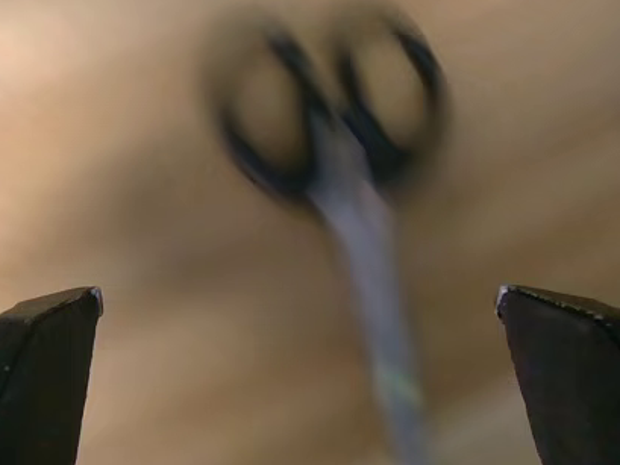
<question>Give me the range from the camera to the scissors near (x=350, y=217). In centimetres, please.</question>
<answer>Approx. 16.1 centimetres</answer>
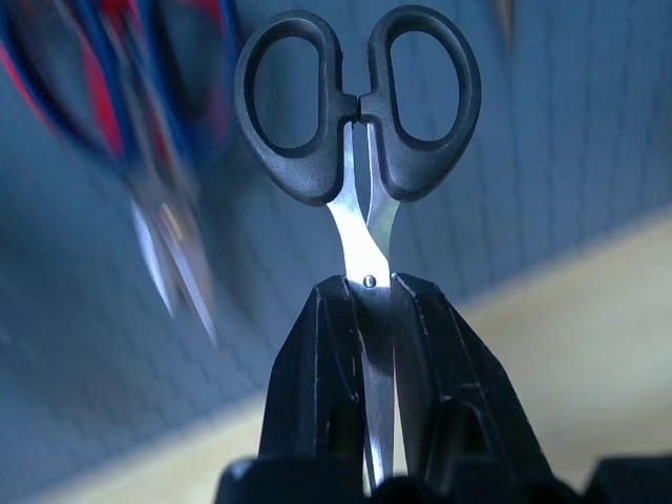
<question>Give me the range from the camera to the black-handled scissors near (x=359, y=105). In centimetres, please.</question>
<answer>Approx. 10.0 centimetres</answer>
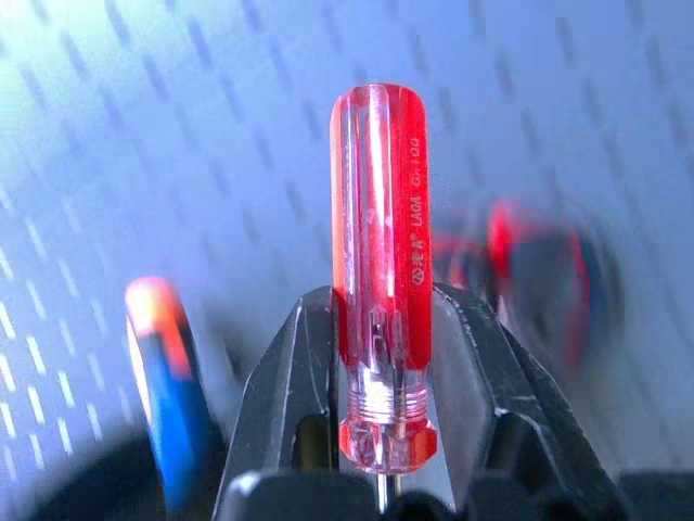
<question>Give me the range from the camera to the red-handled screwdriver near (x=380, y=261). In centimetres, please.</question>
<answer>Approx. 9.4 centimetres</answer>
